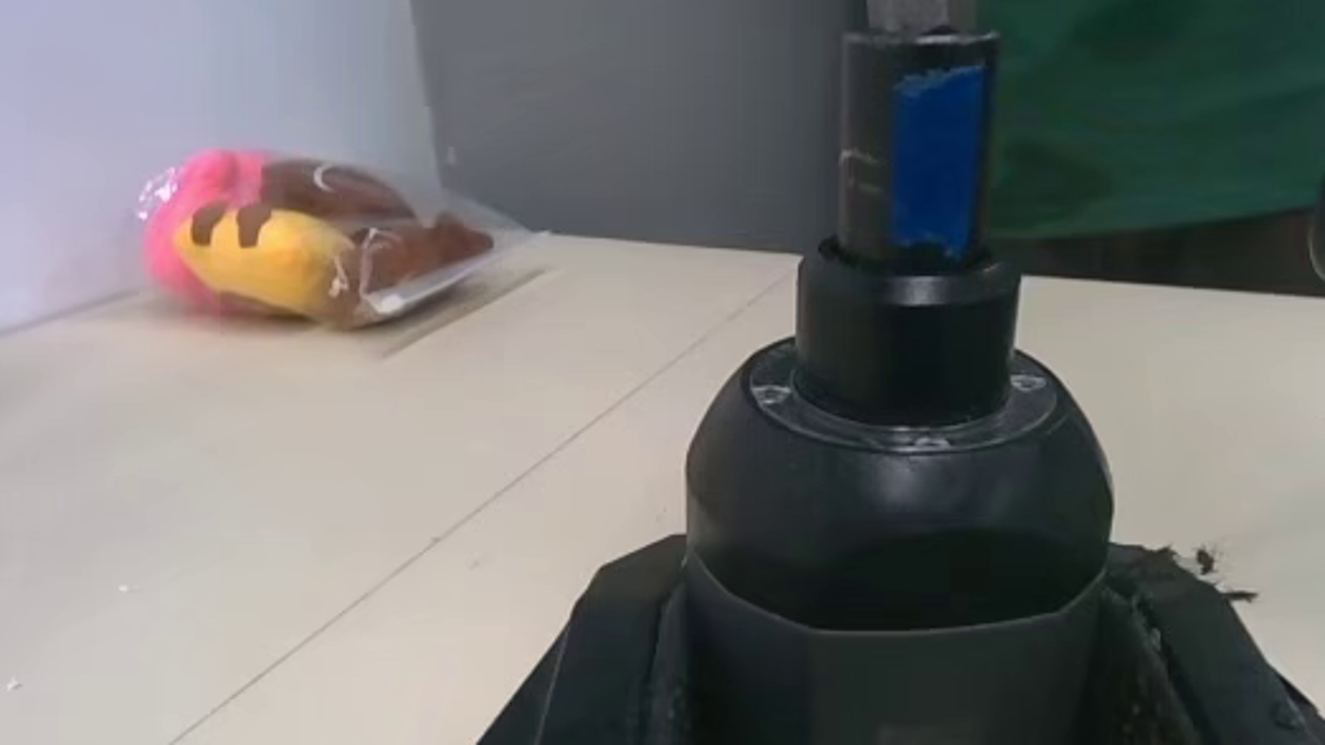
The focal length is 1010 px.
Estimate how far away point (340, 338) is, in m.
0.52
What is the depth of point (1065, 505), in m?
0.07
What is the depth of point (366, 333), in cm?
52.2
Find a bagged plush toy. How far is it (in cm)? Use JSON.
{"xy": [317, 241], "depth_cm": 56.3}
